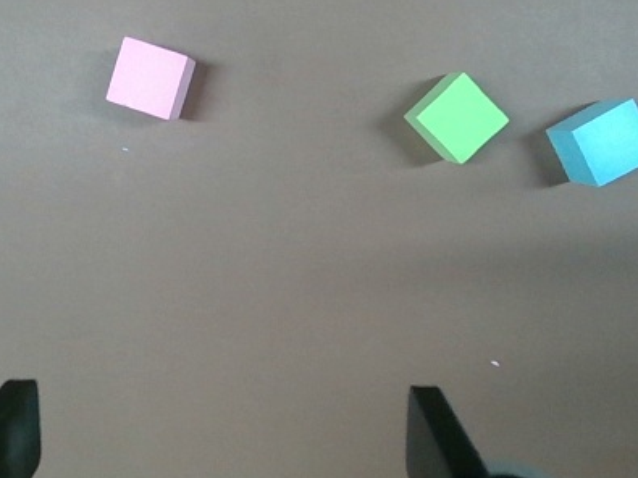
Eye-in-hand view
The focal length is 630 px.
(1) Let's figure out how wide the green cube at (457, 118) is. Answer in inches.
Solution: 2.6 inches
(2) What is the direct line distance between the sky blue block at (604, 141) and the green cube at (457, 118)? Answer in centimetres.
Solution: That's roughly 13.5 centimetres.
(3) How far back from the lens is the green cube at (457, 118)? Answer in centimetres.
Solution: Close to 56.4 centimetres.
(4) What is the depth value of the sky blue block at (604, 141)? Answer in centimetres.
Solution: It's 56.3 centimetres away.
